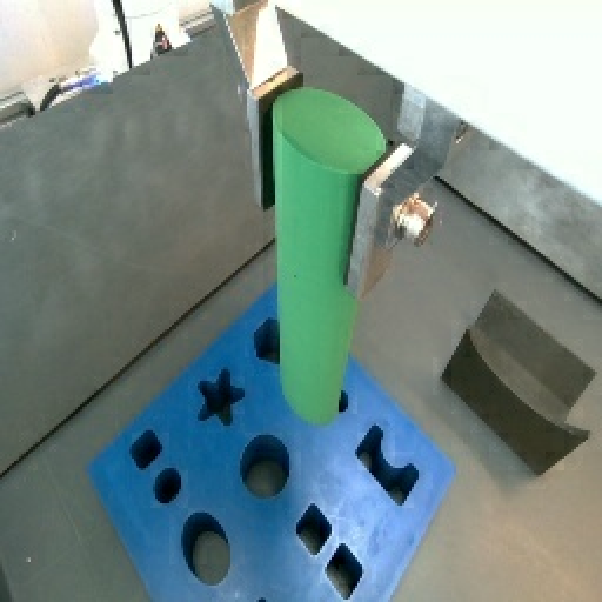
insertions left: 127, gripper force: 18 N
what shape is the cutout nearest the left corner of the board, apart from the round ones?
Roughly square
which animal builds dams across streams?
Beavers build dams across streams.
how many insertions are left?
127 insertions
Estimate the distance from the camera to the spot at (198, 208).
44.1 centimetres
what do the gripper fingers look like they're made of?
Metal
Distance of the blue block located at (168, 459) from the lens?
31.4 centimetres
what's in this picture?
A metal gripper is holding a green cylinder-like peg above a blue board with variously shaped holes, with a dark curved block off to the right.
Could you estimate how far the spot at (337, 252) is from the camera?
13.8 centimetres
Guess how far the spot at (45, 572) is from the lens.
31.4 centimetres
